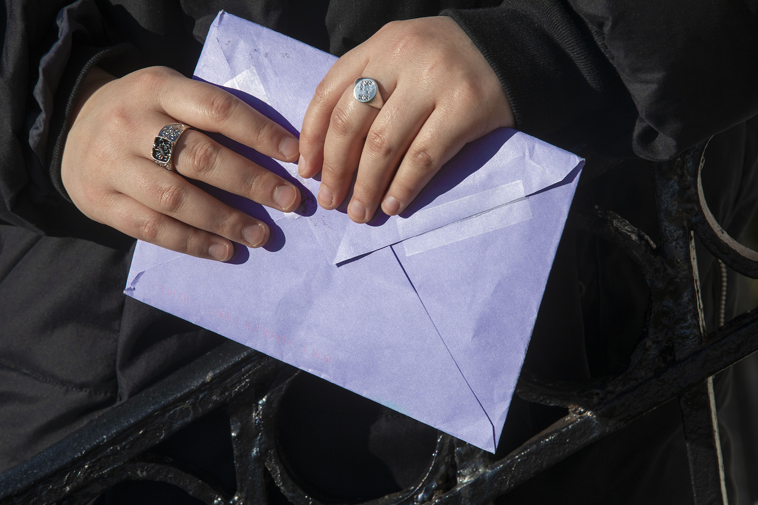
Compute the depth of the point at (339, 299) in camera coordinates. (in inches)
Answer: 10.7 in.
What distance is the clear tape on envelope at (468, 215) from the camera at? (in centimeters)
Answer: 25.4 cm.
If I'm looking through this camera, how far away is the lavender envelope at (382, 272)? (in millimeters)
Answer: 267 mm.
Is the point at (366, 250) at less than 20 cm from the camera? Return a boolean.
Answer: False
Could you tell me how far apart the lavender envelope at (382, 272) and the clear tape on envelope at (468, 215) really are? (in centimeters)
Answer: 5.1 cm.
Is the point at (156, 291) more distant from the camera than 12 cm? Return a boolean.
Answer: True
